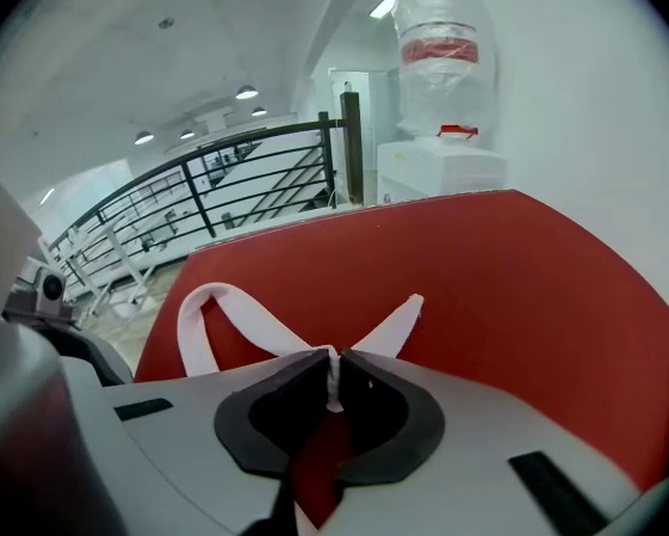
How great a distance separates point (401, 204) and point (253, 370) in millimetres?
312

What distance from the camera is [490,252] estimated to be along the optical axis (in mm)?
178

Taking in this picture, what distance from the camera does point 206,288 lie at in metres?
0.15

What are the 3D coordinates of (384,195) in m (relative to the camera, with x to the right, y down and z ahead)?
(0.161, -0.233, 0.544)

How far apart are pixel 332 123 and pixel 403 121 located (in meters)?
1.43

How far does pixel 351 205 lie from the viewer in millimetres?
1952

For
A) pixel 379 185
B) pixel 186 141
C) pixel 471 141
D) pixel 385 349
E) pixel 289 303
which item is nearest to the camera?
pixel 385 349

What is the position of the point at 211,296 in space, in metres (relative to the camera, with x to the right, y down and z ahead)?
(-0.118, 0.028, 0.153)

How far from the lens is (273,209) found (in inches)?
90.49

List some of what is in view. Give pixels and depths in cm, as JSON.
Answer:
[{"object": "strap", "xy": [230, 313], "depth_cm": 14.2}]

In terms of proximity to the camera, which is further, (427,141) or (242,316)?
(427,141)

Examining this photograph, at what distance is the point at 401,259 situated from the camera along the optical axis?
18.5cm

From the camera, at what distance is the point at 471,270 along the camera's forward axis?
0.530ft

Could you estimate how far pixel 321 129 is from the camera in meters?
1.51

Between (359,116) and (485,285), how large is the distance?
186.0 centimetres

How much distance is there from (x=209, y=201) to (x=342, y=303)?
8.354 feet

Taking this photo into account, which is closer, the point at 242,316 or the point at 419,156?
the point at 242,316

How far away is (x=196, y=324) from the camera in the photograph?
0.14 metres
